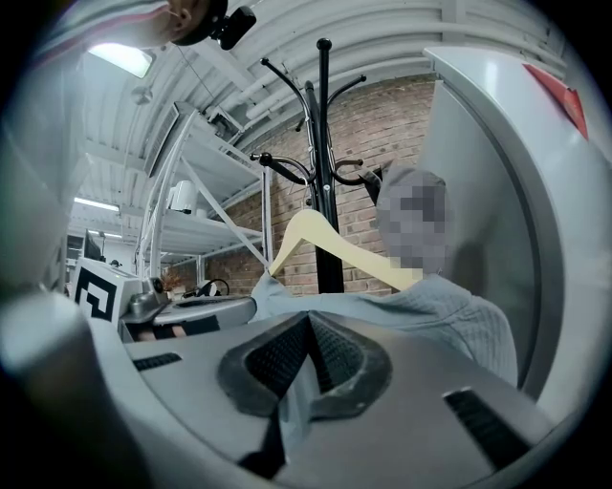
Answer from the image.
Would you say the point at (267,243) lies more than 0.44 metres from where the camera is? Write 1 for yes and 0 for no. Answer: 1
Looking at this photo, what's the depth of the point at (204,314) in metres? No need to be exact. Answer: approx. 0.11 metres
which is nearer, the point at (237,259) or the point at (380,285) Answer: the point at (380,285)
